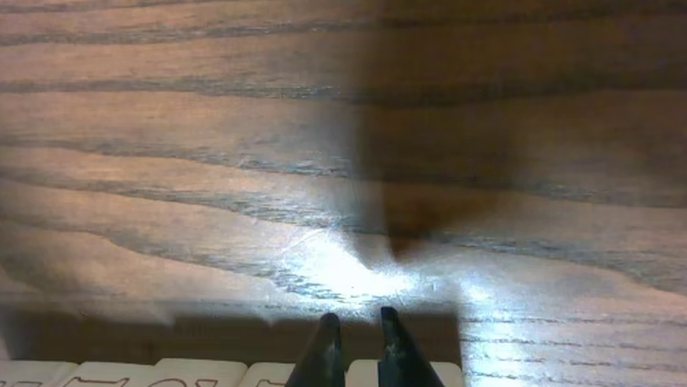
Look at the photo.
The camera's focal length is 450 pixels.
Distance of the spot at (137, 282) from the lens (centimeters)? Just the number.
13.2

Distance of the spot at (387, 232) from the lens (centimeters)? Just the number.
11.1

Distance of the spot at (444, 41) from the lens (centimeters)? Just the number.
9.6

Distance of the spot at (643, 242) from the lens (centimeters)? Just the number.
9.8

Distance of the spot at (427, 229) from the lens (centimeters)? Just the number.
10.8

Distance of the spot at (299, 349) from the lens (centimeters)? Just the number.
12.6

